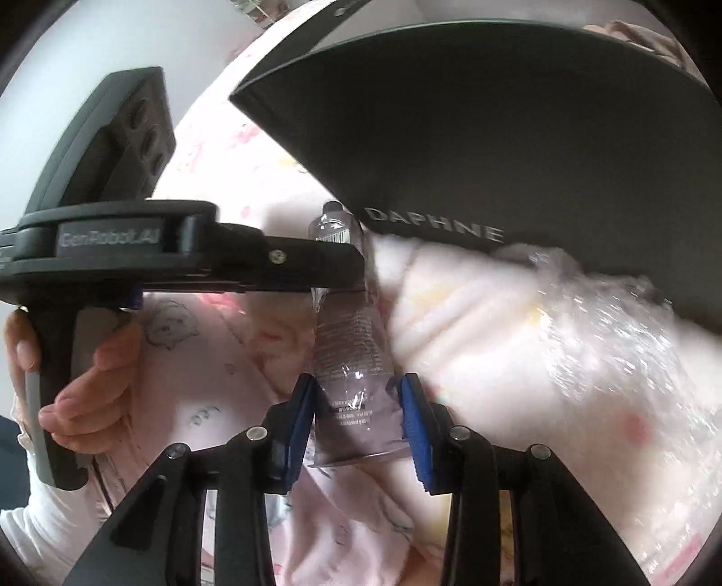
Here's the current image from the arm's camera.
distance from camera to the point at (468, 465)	6.3cm
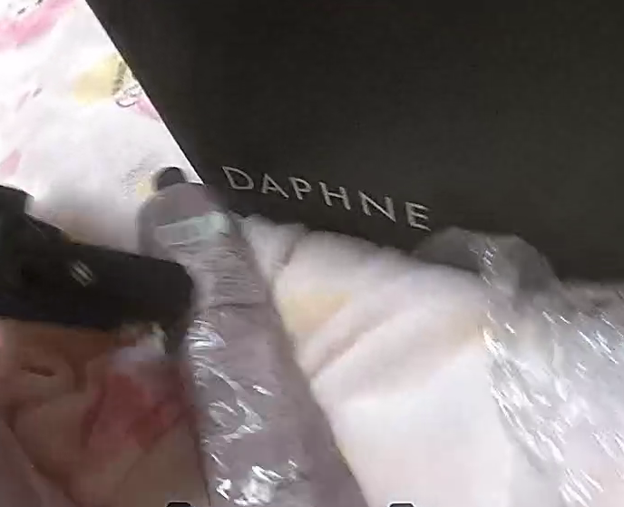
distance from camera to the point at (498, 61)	11.3cm
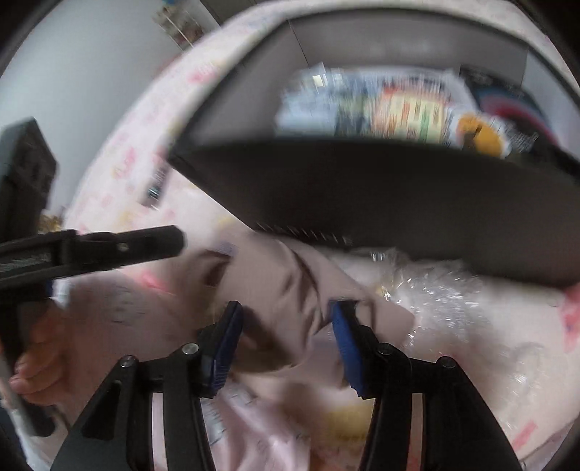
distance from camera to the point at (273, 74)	14.7cm
